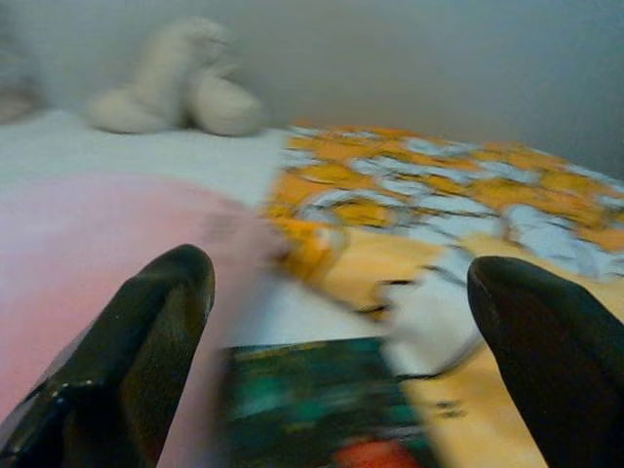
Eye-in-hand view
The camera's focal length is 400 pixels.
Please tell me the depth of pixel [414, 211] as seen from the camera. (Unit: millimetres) 684
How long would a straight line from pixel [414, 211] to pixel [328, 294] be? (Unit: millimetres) 316
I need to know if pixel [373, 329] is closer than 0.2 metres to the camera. no
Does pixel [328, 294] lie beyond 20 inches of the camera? no
